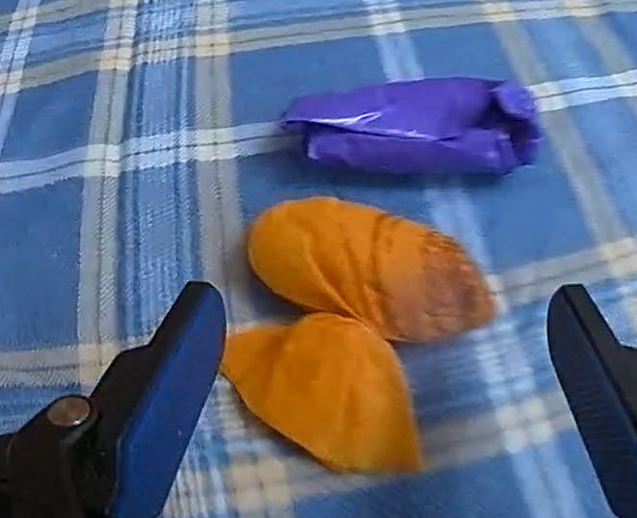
> Range to the spot at (230,327)? I need it in centimeters. Reply in plain English.
Somewhere near 16 centimetres.
> does the camera sit more than 10 centimetres from the spot at (584,55)
Answer yes or no.
Yes
> Quick one: depth of the spot at (421,142)? I need it in centimeters. Reply in plain English.
16 centimetres or so.
